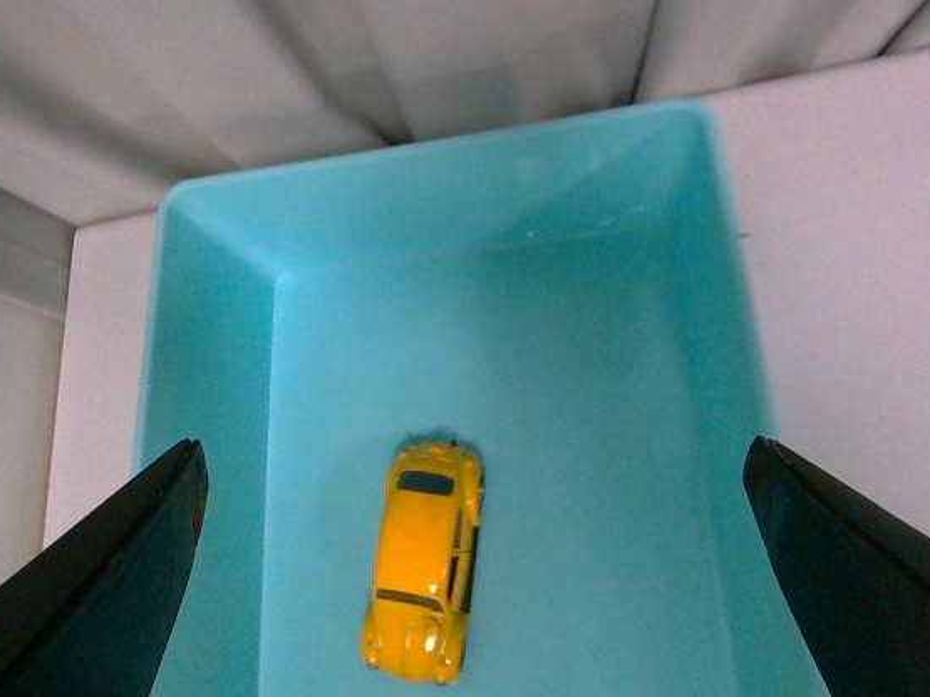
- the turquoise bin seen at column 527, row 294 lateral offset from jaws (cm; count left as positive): -6
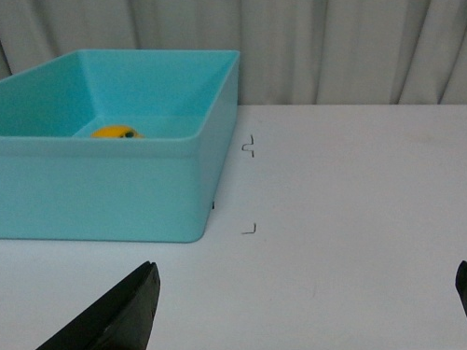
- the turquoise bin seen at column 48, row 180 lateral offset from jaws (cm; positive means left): +19
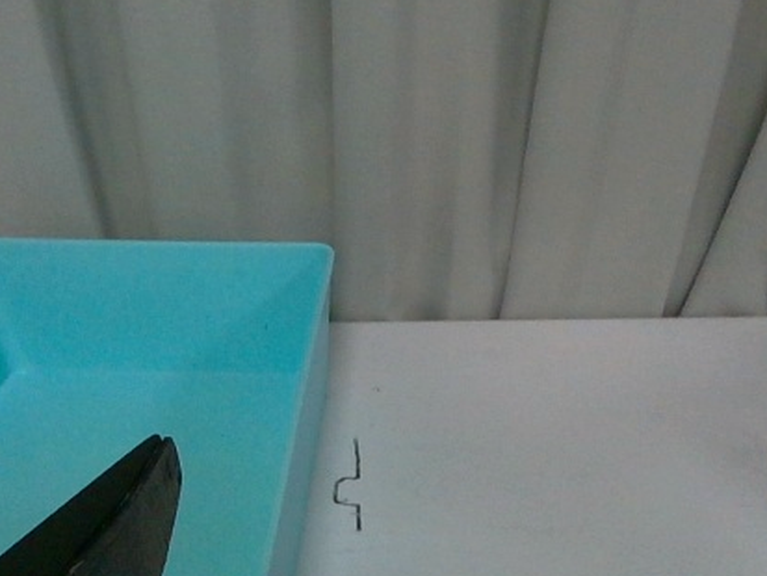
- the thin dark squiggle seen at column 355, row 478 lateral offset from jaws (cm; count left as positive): +3
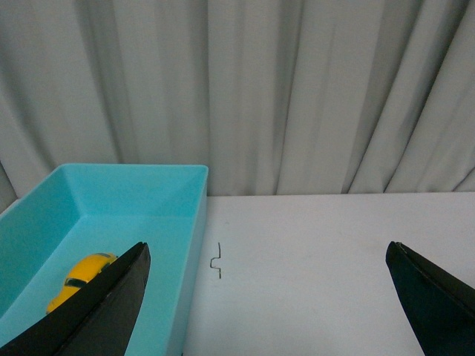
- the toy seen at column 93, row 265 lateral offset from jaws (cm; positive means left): +19
